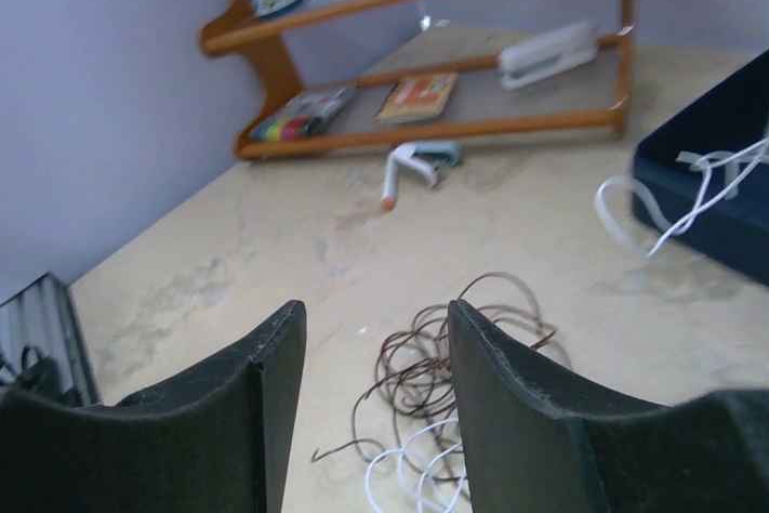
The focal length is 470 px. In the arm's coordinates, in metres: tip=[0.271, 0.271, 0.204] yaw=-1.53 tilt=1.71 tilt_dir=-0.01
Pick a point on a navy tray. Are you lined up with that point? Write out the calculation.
Navy tray: pixel (761, 232)
Spot straight below the gripper: below the picture
Gap right in the picture ≈ 0.197 m
Gap up in the picture ≈ 0.118 m
Picture right, in the arm's axes = (cos(yaw), sin(yaw)) = (cos(-1.53), sin(-1.53)) = (0.041, -0.999)
Picture up, in the arm's axes = (-sin(yaw), cos(yaw)) = (0.999, 0.041)
Move = gap right × picture right + gap up × picture up = 0.197 × (0.041, -0.999) + 0.118 × (0.999, 0.041) = (0.126, -0.192) m
Target = tip + move = (0.271, 0.271) + (0.126, -0.192) = (0.397, 0.079) m
Distance to move = √(0.126² + (-0.192)²) = 0.230 m
Lined up (within 0.02 m)? 0.230 ≥ 0.02, so no
